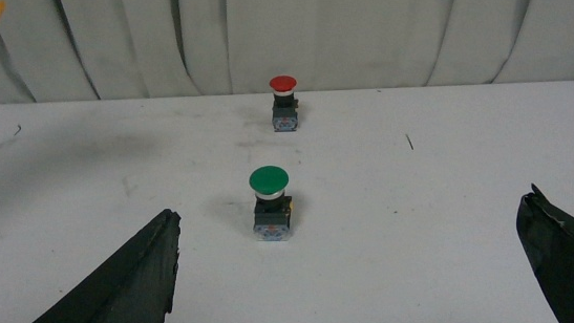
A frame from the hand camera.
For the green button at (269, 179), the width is 1.4 inches.
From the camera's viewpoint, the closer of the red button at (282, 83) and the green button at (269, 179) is the green button.
